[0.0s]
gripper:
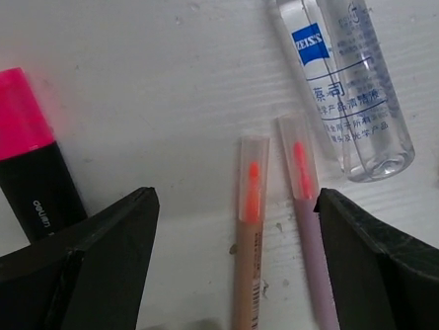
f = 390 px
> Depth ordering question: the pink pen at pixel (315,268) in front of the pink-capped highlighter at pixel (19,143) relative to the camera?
no
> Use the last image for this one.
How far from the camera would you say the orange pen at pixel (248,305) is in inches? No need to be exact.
Somewhere near 7 inches.
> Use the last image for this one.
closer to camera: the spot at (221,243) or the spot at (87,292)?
Pretty sure it's the spot at (87,292).
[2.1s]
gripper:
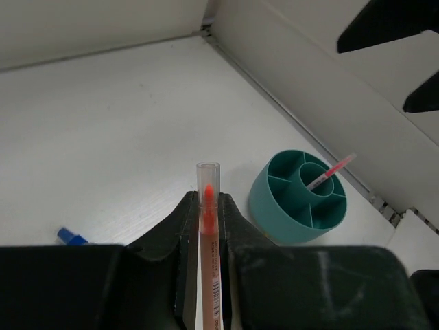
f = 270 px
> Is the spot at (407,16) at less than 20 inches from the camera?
yes
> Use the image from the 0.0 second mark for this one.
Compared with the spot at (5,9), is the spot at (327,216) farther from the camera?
no
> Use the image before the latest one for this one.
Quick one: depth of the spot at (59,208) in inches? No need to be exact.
The spot at (59,208) sits about 7 inches away.
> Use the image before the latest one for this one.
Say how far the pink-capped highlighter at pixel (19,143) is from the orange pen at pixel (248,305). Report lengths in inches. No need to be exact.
Approximately 5 inches.
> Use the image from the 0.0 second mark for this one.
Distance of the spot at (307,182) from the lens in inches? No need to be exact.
7 inches, roughly.
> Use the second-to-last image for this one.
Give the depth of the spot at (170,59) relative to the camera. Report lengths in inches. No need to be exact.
The depth is 7 inches.
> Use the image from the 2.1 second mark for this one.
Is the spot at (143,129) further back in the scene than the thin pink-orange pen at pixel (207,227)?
yes
